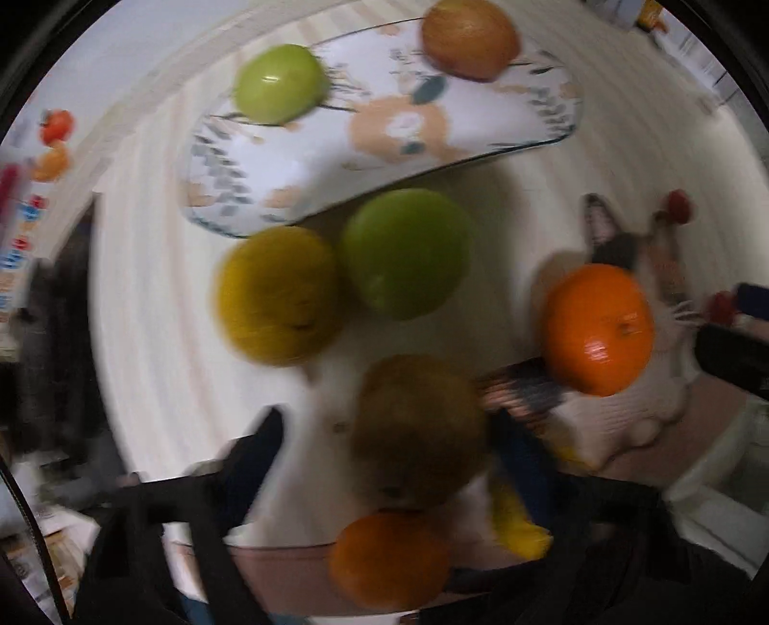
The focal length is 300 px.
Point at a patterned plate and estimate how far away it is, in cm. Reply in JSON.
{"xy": [393, 118], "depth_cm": 15.3}
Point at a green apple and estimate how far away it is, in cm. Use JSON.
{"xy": [407, 243], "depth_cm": 10.6}
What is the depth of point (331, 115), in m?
0.159
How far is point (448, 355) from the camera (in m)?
0.150
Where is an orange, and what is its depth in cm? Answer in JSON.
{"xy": [596, 318], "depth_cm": 9.9}
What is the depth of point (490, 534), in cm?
14.1
